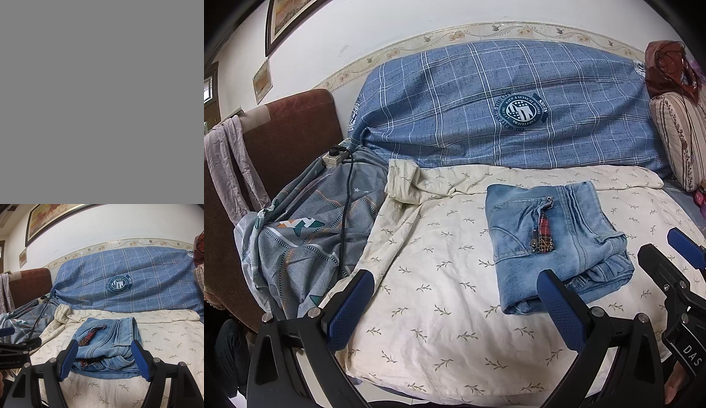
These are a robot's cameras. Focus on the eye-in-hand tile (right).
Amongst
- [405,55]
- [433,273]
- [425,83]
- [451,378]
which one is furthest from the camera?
[405,55]

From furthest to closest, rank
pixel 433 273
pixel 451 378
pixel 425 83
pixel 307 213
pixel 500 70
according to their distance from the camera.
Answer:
1. pixel 425 83
2. pixel 500 70
3. pixel 307 213
4. pixel 433 273
5. pixel 451 378

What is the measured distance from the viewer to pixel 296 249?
23.9cm

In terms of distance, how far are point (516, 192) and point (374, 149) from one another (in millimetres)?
455

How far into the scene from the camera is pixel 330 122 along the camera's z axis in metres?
0.746

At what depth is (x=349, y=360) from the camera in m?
0.180

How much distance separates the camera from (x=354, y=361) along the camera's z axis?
179 mm

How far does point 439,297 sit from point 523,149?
422 millimetres

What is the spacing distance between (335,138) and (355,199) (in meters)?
0.675

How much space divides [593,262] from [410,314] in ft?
0.798

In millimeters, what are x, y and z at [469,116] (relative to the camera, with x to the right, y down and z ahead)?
(44, -274, 482)

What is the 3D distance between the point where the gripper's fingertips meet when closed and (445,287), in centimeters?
14.9

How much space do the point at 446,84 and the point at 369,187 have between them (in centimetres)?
36.7

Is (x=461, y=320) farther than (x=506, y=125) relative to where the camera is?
No

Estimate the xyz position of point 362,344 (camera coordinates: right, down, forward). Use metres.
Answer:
(-0.127, 0.178, 0.201)

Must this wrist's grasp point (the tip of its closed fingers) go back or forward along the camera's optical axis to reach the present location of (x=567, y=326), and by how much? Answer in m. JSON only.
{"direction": "back", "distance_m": 0.065}

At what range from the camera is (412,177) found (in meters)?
0.435

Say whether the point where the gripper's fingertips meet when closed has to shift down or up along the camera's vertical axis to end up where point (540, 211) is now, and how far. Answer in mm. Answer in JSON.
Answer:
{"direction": "up", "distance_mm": 41}

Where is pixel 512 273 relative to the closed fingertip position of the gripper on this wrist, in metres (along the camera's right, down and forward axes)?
(0.066, 0.030, 0.071)

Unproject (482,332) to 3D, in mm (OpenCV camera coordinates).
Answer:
(34, 142, 201)

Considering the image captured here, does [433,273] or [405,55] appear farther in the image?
[405,55]

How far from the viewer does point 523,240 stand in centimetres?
22.4

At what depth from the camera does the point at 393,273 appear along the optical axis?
30.3 centimetres

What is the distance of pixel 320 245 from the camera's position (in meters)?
0.272

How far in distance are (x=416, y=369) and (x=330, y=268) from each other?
204mm

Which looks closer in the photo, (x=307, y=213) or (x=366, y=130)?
(x=307, y=213)

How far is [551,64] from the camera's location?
1.258 ft
